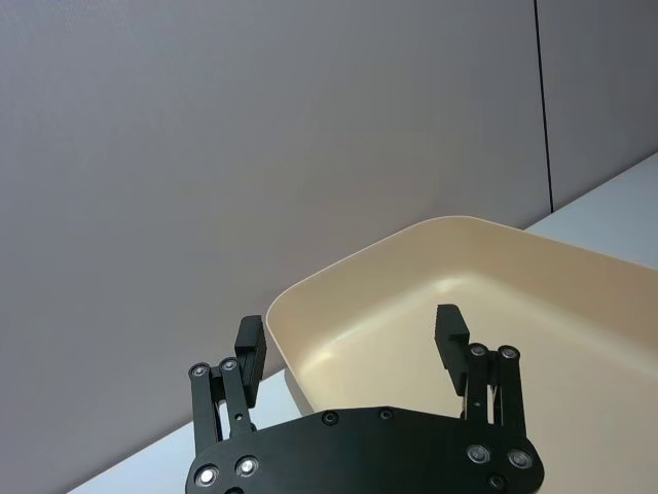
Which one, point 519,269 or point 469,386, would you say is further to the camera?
point 519,269

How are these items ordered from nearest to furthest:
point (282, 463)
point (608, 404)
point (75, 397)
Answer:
point (282, 463) < point (608, 404) < point (75, 397)

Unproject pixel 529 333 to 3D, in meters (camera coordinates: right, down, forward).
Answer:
(0.183, 0.077, 0.365)

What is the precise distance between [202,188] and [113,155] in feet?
0.224

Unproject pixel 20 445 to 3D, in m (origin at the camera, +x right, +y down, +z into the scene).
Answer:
(-0.245, 0.156, 0.320)

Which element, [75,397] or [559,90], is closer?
[75,397]

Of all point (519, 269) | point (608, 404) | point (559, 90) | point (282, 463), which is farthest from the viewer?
point (559, 90)

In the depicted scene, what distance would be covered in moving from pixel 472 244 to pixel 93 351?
14.69 inches

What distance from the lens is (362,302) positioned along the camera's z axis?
1.410ft

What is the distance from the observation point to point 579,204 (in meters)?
0.566

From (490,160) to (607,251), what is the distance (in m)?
0.168

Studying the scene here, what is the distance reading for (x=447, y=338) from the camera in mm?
162

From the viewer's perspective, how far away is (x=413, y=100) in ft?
1.338

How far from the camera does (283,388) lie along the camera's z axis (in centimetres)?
37.6

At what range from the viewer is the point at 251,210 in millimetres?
360

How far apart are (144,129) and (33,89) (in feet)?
0.224

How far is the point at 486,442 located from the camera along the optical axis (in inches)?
4.36

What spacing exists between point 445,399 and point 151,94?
0.322 meters

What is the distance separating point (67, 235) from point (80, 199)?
28 millimetres

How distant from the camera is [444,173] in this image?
461 millimetres

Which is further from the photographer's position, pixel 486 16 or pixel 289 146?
pixel 486 16

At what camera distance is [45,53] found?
25.4cm

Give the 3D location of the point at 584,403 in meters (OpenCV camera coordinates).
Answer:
(0.184, 0.112, 0.288)
